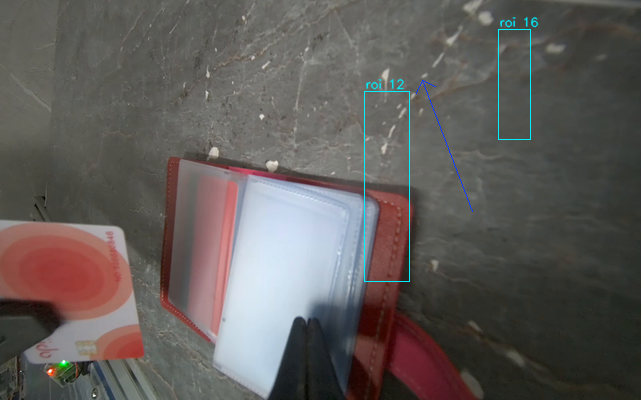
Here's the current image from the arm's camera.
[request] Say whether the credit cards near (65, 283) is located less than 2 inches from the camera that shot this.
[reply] no
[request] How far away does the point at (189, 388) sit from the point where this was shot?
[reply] 6.3 inches
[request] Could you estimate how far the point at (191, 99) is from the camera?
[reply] 6.3 inches
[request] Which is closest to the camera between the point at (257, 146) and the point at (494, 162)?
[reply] the point at (494, 162)
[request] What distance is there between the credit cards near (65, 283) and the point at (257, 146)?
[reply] 4.3 inches
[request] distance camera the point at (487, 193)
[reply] 2.8 inches
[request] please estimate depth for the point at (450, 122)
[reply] 3.0 inches
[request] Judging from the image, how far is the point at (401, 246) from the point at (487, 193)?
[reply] 1.2 inches
